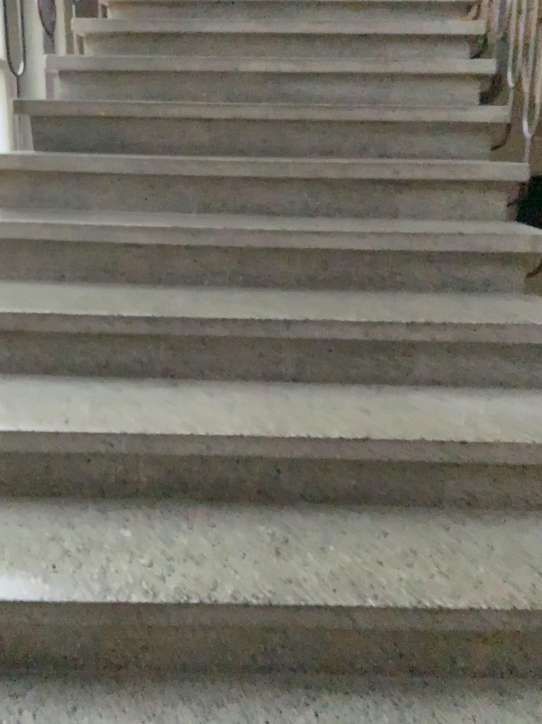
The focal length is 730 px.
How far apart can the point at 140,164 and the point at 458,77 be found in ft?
3.90

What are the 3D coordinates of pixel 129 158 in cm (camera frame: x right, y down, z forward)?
(-44, -63, 228)

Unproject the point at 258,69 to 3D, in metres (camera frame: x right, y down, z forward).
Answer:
(-0.05, -1.08, 2.72)

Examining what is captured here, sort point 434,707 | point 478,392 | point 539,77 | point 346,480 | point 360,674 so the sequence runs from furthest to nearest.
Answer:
1. point 539,77
2. point 478,392
3. point 346,480
4. point 360,674
5. point 434,707

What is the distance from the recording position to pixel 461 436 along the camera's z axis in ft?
4.62

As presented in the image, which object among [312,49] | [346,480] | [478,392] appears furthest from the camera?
[312,49]

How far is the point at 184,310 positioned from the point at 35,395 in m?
0.38

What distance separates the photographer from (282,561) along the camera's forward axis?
125cm

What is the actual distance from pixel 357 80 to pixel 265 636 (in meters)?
2.08

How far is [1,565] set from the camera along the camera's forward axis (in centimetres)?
122

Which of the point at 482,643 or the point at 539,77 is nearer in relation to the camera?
the point at 482,643

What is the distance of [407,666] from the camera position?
122cm

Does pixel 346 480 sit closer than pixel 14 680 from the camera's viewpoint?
No

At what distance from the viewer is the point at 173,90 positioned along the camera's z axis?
103 inches

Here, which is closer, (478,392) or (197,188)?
(478,392)

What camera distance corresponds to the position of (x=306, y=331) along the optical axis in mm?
1656

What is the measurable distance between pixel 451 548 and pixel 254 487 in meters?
0.39

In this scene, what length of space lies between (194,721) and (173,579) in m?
0.22

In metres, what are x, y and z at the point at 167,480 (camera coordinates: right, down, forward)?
(-0.21, 0.24, 1.45)

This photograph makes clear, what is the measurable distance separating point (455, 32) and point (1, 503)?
2.35 metres

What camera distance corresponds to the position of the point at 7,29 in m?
2.41

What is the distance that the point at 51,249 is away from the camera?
77.0 inches

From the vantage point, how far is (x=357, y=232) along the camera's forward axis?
193cm
